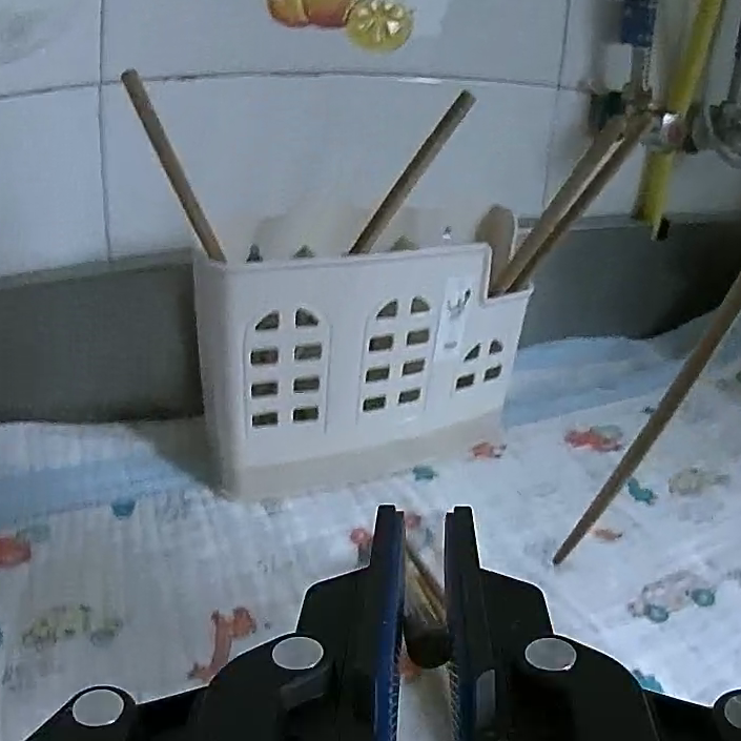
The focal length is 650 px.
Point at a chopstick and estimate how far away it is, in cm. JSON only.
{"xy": [453, 117], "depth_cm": 28.3}
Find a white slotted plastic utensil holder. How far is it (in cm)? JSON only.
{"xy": [336, 368], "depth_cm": 33.2}
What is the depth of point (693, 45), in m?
0.474
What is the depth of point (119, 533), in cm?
31.1
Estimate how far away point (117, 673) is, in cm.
23.5
